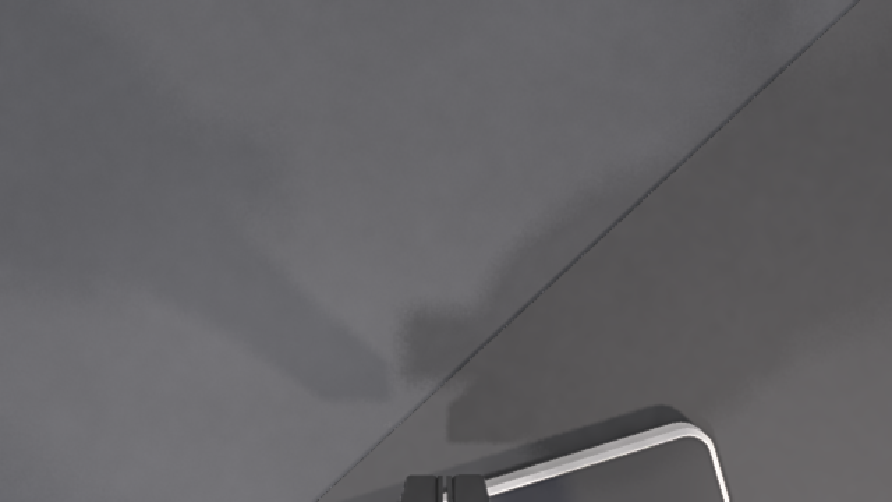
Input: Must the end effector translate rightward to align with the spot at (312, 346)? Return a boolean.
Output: False
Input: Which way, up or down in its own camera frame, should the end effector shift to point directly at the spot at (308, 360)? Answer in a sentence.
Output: For the fingers to point right at the spot at (308, 360), the wrist-cam view says move up.
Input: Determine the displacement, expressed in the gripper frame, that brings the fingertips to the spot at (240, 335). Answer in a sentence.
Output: For the tool tip to get to the spot at (240, 335), move it 7.2 cm to the left, 4.1 cm up and 3.2 cm forward.
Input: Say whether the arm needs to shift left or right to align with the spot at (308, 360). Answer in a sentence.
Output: Compared with the jaws, the spot at (308, 360) is off to the left.
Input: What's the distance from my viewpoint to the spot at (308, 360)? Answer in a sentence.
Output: From the viewpoint of this photo, the spot at (308, 360) is 18.6 cm away.
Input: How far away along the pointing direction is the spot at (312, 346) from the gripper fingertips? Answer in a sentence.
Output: The forward offset of the spot at (312, 346) from the gripper's fingertips along the gripper's pointing direction is 3.2 cm.
